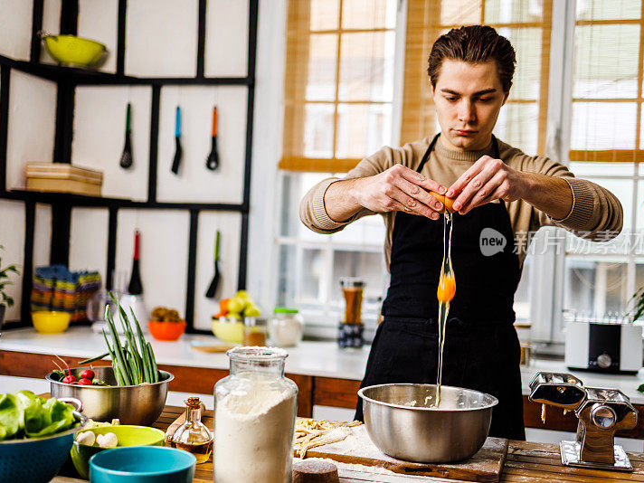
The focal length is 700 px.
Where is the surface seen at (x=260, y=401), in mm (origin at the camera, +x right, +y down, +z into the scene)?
(-98, 257, 1119)

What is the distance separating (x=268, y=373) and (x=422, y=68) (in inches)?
97.2

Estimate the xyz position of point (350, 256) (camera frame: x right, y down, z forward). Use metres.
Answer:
(0.14, 0.08, 3.52)

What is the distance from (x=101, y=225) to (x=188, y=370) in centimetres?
123

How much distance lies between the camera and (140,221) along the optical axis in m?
3.64

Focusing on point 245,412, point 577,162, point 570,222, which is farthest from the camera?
point 577,162

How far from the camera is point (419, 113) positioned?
3.32 meters

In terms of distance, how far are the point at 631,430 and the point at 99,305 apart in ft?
8.02

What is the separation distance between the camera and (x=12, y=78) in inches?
133

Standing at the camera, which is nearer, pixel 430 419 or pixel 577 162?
pixel 430 419

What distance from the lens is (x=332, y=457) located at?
1.36 metres

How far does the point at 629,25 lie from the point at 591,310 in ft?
4.26

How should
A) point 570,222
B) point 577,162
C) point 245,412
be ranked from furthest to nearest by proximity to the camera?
point 577,162 > point 570,222 > point 245,412

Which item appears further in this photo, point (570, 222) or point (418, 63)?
point (418, 63)

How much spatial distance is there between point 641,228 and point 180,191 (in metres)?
2.24

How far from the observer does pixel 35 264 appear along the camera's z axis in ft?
11.8

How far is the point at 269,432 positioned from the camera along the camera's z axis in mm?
1109

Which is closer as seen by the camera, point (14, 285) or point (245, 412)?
point (245, 412)

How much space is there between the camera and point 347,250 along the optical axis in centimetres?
352

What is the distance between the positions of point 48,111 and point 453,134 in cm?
250

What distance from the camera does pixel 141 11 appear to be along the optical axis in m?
3.65

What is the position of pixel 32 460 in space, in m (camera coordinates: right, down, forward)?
(-0.44, 0.33, 1.06)

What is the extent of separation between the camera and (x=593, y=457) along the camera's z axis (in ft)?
4.58
